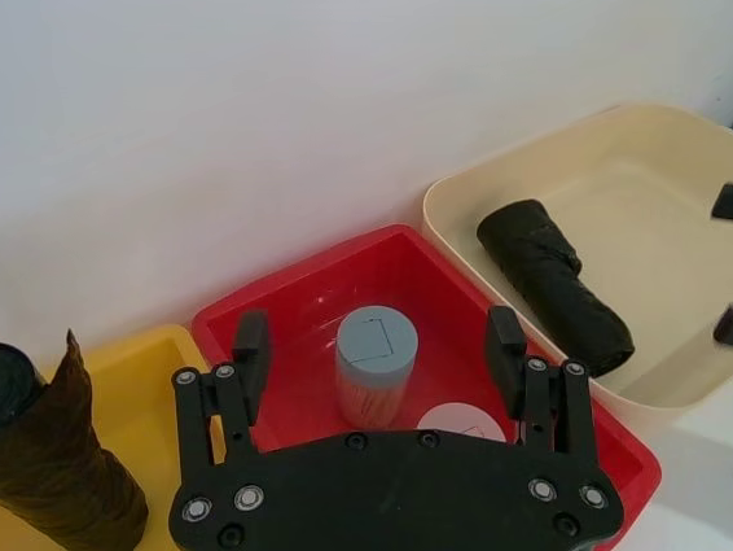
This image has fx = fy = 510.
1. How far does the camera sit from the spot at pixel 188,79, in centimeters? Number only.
26.2
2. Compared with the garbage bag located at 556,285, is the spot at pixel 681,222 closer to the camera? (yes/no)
no
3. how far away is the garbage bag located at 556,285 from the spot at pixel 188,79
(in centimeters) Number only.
30.4
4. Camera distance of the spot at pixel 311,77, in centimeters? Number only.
30.2
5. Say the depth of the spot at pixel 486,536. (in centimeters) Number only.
9.1
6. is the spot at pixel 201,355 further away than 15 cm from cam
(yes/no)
yes
